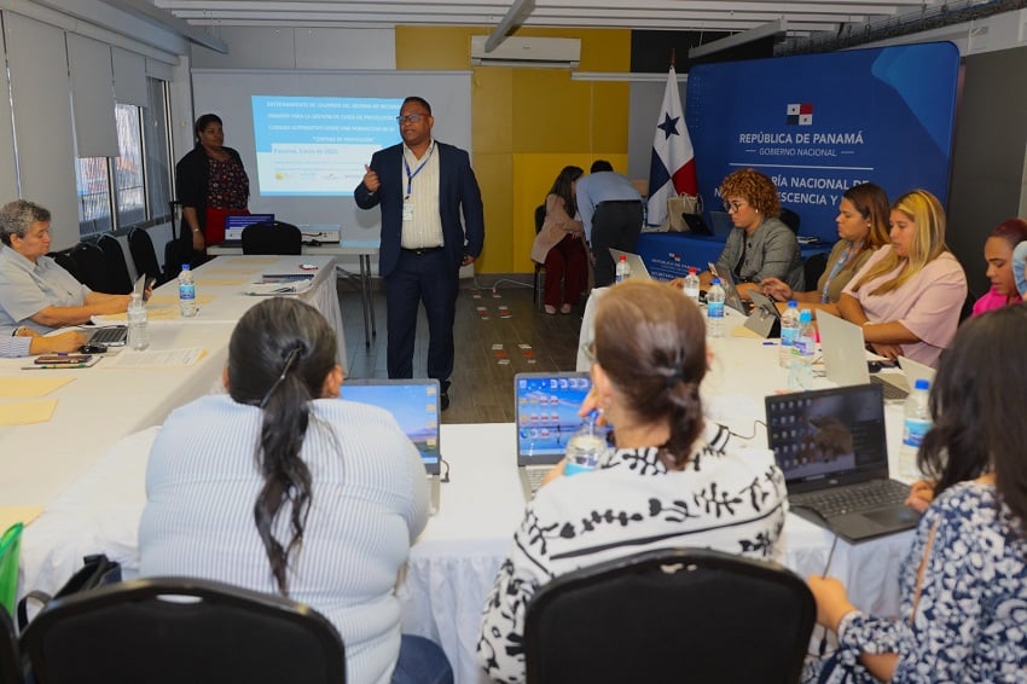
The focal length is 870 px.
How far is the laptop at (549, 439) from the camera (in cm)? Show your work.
Endpoints: (527, 372), (527, 500)
Real size ≈ 31.5 cm
Size in pixels = 500 - 372 = 128 px
Depth = focal length * real size / size in pixels = 870 * 31.5 / 128 = 214.1 cm
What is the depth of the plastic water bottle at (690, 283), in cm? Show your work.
Endpoints: (695, 268), (695, 303)
Real size ≈ 15.4 cm
Size in pixels = 303 - 268 = 35 px
Depth = focal length * real size / size in pixels = 870 * 15.4 / 35 = 382.8 cm
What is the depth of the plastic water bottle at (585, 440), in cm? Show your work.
Endpoints: (596, 422), (563, 474)
Real size ≈ 13.8 cm
Size in pixels = sqrt((596 - 563)^2 + (474 - 422)^2) = 62 px
Depth = focal length * real size / size in pixels = 870 * 13.8 / 62 = 193.6 cm
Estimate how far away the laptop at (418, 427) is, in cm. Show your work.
Endpoints: (342, 385), (439, 512)
Real size ≈ 37.9 cm
Size in pixels = sqrt((439 - 342)^2 + (512 - 385)^2) = 160 px
Depth = focal length * real size / size in pixels = 870 * 37.9 / 160 = 206.1 cm
